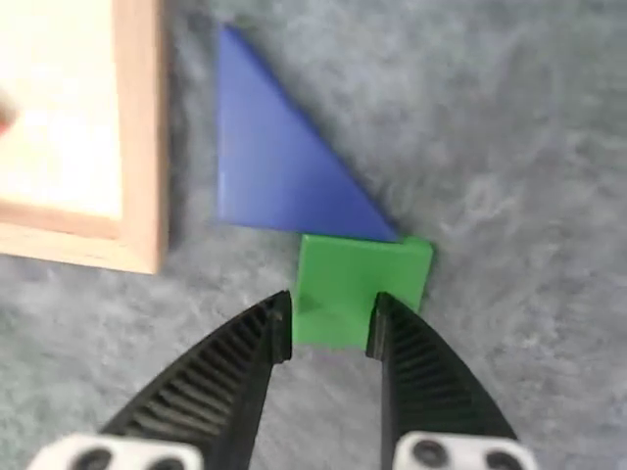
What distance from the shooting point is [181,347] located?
0.14 metres

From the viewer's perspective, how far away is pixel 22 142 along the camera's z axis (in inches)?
4.51

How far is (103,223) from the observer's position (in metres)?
0.12

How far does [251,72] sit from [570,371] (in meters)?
0.13

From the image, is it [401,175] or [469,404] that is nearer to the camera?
[469,404]

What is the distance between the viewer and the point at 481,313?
13.4 centimetres

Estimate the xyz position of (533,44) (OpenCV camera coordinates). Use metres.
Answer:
(0.052, -0.043, 0.103)

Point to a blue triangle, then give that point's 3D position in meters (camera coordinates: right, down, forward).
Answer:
[278,166], at (-0.008, -0.016, 0.112)

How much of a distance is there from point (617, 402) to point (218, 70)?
6.25 inches

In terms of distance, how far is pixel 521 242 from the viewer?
124 millimetres

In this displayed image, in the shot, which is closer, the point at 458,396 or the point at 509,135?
the point at 458,396

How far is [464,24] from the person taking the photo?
102 millimetres

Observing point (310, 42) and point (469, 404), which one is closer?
point (469, 404)

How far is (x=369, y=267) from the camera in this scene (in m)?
0.12

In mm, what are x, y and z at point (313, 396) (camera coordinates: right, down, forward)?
(2, 55, 148)

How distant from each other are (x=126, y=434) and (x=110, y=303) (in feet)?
0.21

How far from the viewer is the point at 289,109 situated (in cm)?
10.7

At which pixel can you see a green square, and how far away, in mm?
(362, 274), 122 mm

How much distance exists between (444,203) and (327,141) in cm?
3.6
